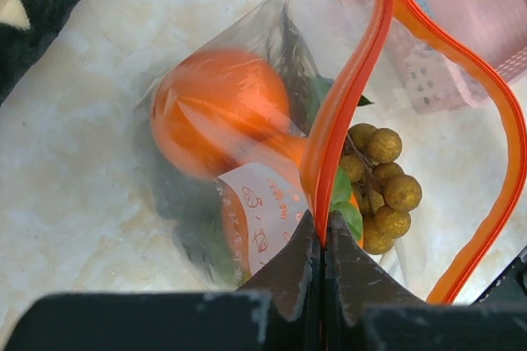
### If I drew a straight line from the orange fruit at [223, 99] to the pink basket at [512, 8], how long would it be? Roughly is fine. Write numbers in words.
Fifty centimetres.

### The orange fruit at [223, 99] less wide than 3 centimetres?
No.

### From the camera, how far is the pink basket at [512, 8]? Roughly is fine. Write numbers in words.
Fifty-six centimetres.

